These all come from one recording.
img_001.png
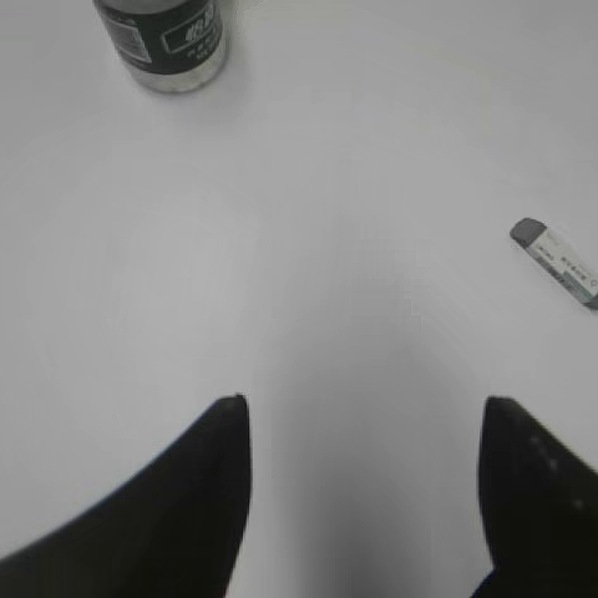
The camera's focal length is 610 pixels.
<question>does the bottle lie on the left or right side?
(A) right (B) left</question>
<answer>B</answer>
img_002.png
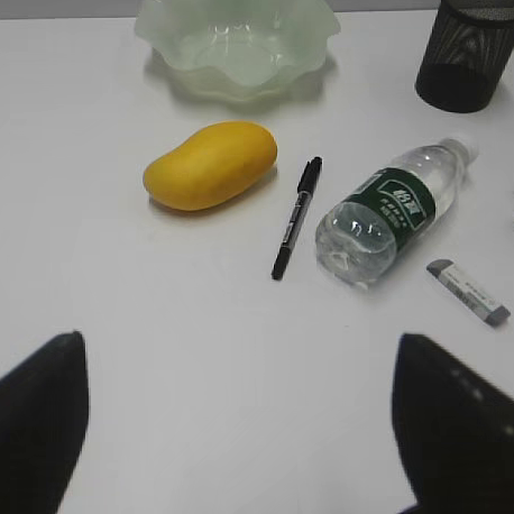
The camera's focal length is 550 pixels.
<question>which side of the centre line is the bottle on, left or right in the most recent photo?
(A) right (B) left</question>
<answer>A</answer>
